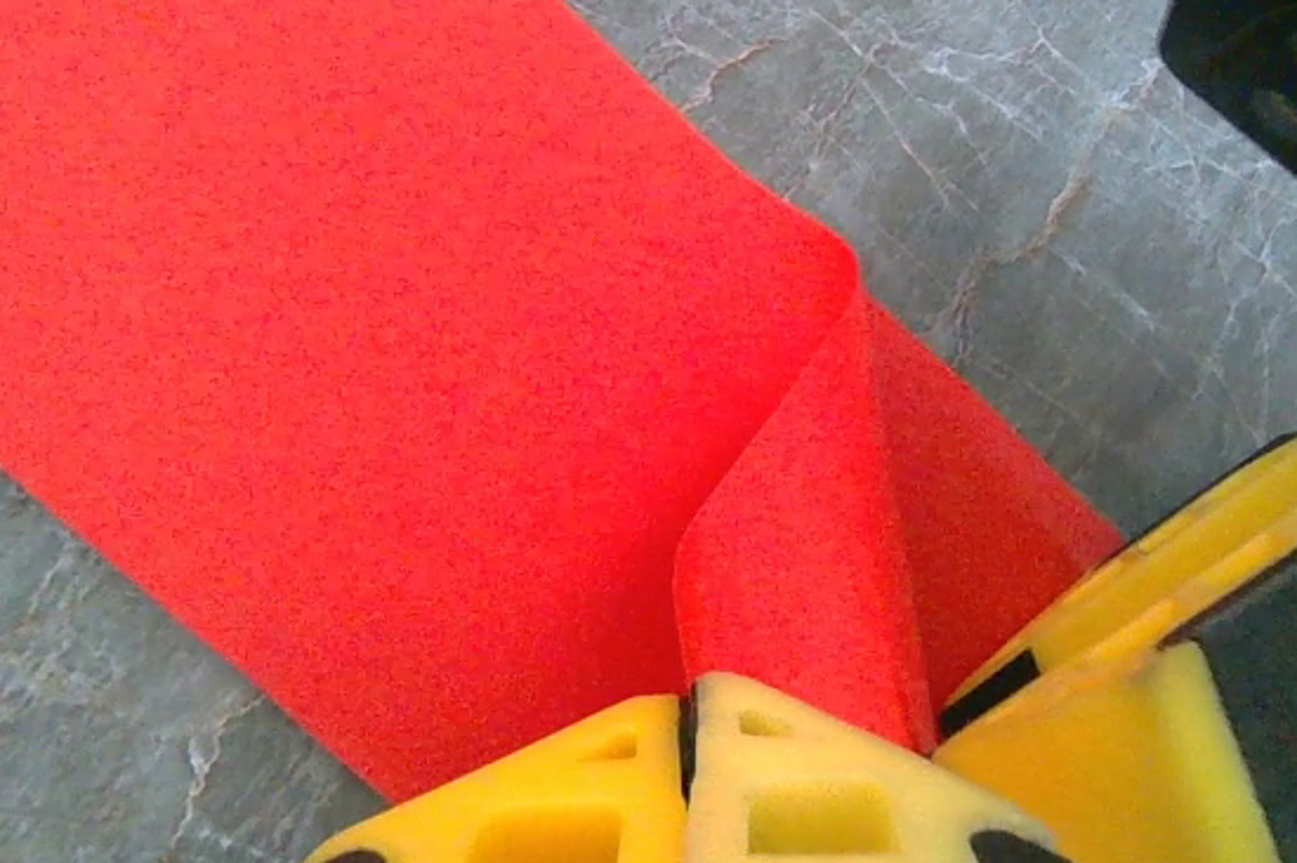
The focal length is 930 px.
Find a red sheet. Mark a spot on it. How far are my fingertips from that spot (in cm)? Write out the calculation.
Where the fingertips would meet: at (705, 732), depth: about 9.4 cm
Red sheet: at (366, 314), depth: about 11.6 cm
Ahead = object depth - fingertip depth = 11.6 - 9.4 = 2.2 cm
Right of the fingertips: about -4.2 cm
Down from the fingertips: about -4.4 cm
Straight-line distance = sqrt(ahead^2 + right^2 + down^2) = sqrt(2.2^2 + (-4.2)^2 + (-4.4)^2) = 6.5 cm
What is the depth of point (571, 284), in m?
0.13
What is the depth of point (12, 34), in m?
0.11
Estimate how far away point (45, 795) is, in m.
0.10
